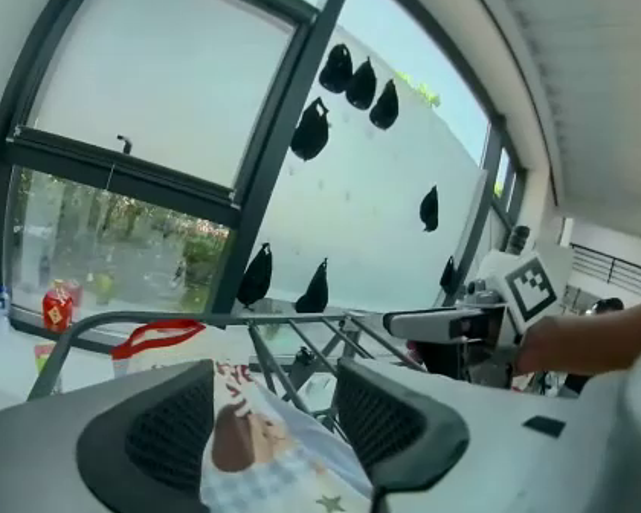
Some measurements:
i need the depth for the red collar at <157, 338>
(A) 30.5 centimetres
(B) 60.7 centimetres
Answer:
A
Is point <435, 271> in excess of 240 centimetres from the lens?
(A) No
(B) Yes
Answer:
A
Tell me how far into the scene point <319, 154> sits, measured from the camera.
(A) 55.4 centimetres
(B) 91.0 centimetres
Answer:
B
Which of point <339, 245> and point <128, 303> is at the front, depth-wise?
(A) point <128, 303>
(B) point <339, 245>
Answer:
A
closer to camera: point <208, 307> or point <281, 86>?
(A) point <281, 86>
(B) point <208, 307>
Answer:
A
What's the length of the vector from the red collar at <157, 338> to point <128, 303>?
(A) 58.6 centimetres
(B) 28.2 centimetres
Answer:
A
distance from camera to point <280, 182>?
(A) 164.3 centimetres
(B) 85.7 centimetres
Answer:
B
